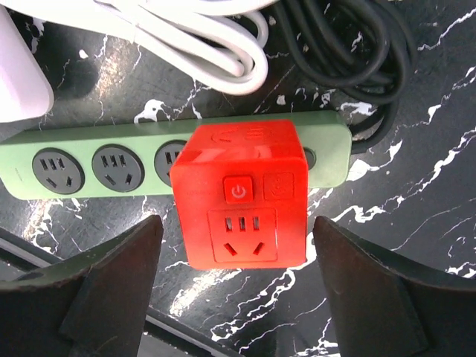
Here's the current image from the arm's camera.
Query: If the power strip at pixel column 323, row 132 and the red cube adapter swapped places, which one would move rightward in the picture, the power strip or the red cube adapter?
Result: The red cube adapter
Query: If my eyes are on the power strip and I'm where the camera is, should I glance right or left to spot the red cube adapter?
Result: Left
